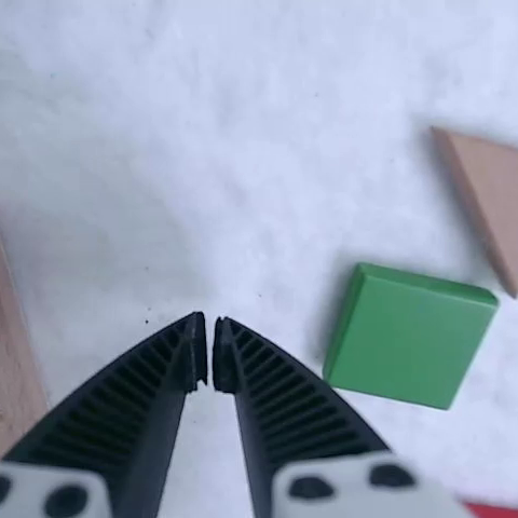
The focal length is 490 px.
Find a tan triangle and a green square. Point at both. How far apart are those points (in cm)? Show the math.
Tan triangle: at (509, 200), depth ≈ 11.5 cm
Green square: at (410, 336), depth ≈ 12.7 cm
Gap across the image ≈ 3.9 cm
Depth gap = 12.7 - 11.5 = 1.2 cm
Straight-line distance = √(gap across the image² + depth gap²) = √(3.9² + 1.2²) = 4.1 cm
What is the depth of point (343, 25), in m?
0.107
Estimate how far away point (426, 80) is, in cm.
11.1
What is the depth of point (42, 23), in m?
0.109
